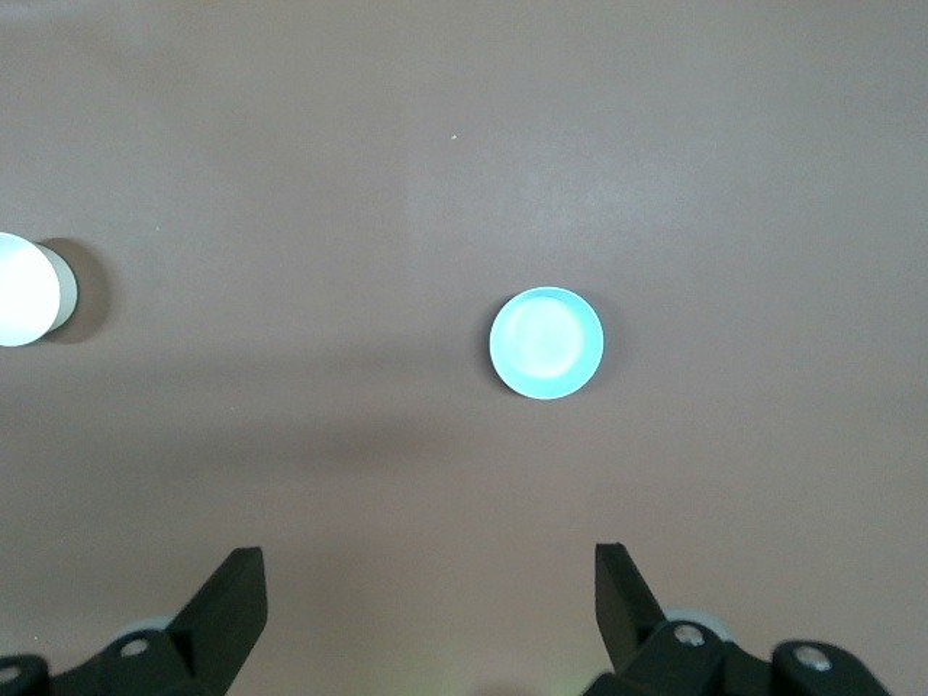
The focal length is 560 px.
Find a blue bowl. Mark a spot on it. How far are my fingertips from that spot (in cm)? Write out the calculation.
Where the fingertips would meet: pixel (430, 554), depth ≈ 16.4 cm
Blue bowl: pixel (545, 334), depth ≈ 62.5 cm
Forward = object depth − fingertip depth = 62.5 − 16.4 = 46.1 cm
Right of the fingertips ≈ 9.8 cm
Down from the fingertips ≈ -7.8 cm
Total distance = √(forward² + right² + down²) = √(46.1² + 9.8² + (-7.8)²) = 47.8 cm
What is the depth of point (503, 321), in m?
0.614
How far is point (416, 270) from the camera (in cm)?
62.5
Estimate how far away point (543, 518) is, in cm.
66.7
